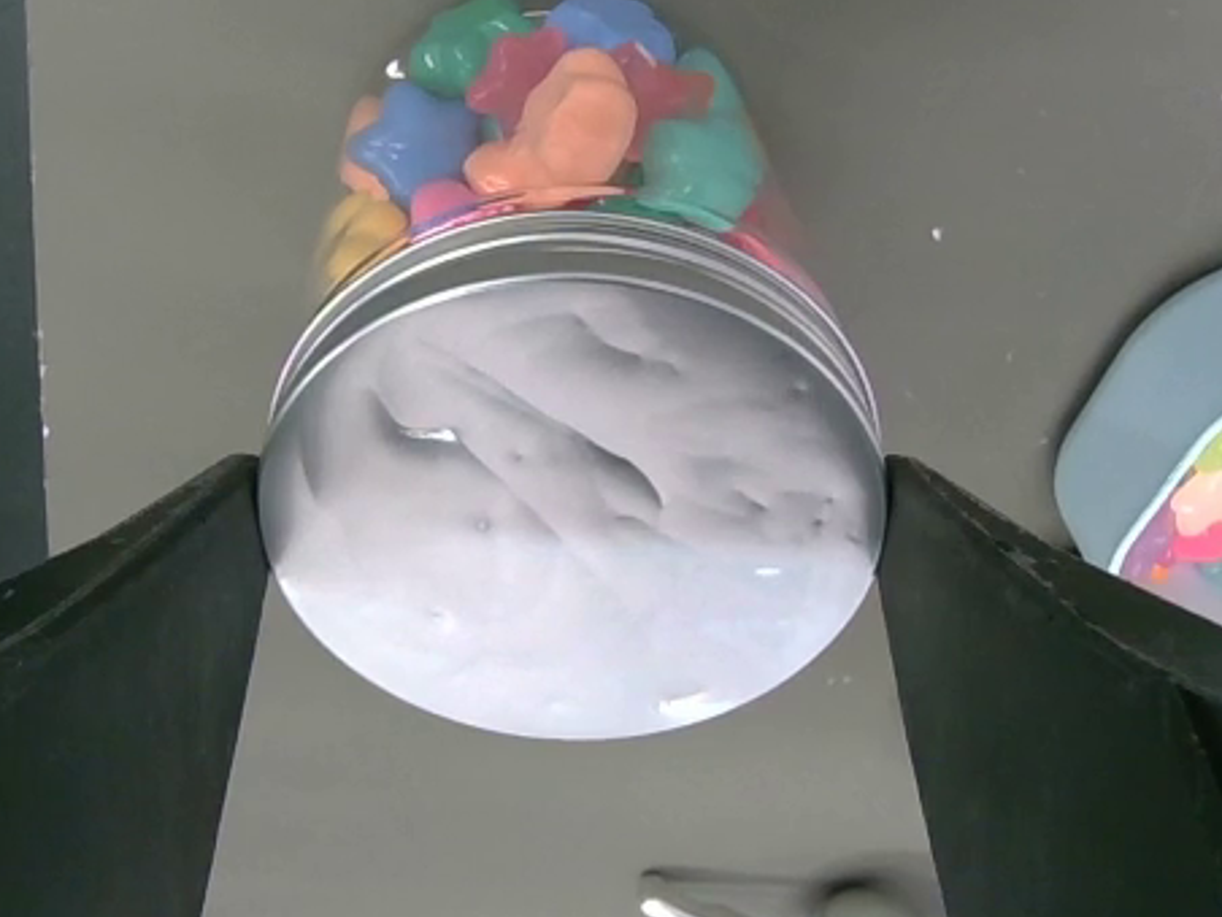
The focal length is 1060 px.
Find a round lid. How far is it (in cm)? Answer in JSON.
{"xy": [571, 507], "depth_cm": 13.2}
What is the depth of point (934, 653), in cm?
12.0
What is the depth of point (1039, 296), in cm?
25.5
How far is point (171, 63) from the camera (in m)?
0.20
